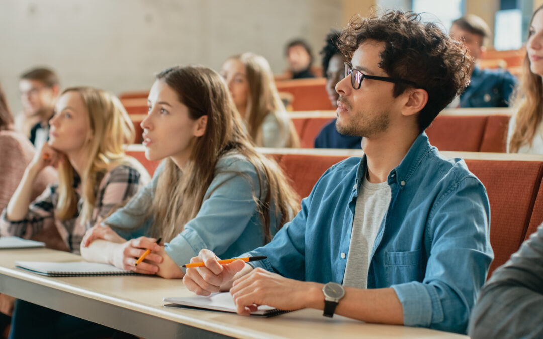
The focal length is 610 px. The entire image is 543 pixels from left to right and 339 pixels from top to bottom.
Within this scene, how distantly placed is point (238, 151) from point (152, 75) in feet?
17.5

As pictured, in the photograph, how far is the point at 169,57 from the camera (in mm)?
6980

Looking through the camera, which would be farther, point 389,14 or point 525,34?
point 525,34

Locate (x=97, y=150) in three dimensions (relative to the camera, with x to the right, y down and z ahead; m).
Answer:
(-0.65, -0.07, 2.29)

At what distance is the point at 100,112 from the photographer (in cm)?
234

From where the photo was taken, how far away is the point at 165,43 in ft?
22.7

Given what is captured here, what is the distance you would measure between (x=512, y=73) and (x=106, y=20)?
13.5 feet

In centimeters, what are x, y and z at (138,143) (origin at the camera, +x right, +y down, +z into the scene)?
(-91, -17, 414)

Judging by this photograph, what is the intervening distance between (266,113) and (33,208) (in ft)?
4.38

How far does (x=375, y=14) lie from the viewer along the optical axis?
4.52 ft

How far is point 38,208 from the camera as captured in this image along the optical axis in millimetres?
2391

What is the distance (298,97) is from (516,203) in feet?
11.7

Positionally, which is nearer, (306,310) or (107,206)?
(306,310)

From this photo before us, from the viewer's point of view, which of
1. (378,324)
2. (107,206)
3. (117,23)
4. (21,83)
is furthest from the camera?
(117,23)

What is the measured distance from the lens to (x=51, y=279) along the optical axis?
4.60 feet

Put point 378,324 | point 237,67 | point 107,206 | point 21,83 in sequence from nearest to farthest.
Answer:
point 378,324 → point 107,206 → point 237,67 → point 21,83

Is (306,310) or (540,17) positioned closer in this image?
(306,310)

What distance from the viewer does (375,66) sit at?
1.28 m

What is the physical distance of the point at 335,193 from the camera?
138cm

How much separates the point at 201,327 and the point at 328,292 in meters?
0.22

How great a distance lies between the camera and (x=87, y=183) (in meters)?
2.23

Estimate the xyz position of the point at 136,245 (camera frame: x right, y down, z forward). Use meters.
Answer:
(-0.35, 0.20, 1.60)

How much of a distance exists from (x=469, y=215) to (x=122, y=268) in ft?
3.02
